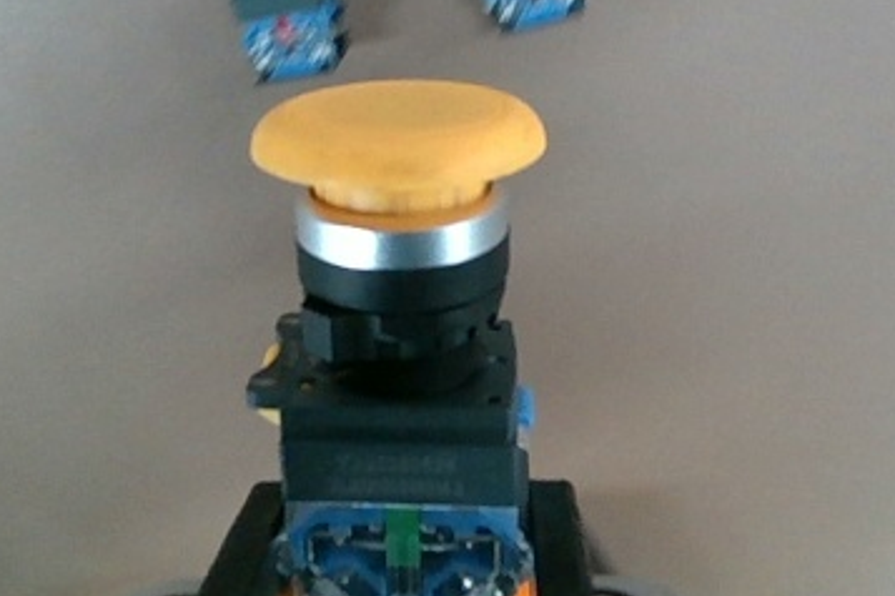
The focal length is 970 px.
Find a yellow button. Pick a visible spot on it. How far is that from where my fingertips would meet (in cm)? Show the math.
Where the fingertips would meet: pixel (410, 532), depth ≈ 16.4 cm
Yellow button: pixel (394, 143), depth ≈ 12.8 cm
Ahead = object depth - fingertip depth = 12.8 - 16.4 = -3.6 cm
Right of the fingertips ≈ 0.0 cm
Down from the fingertips ≈ -6.4 cm
Distance = √(ahead² + right² + down²) = √((-3.6)² + 0.0² + (-6.4)²) = 7.3 cm
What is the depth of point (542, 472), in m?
0.47
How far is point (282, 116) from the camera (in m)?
0.14
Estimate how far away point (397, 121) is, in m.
0.14
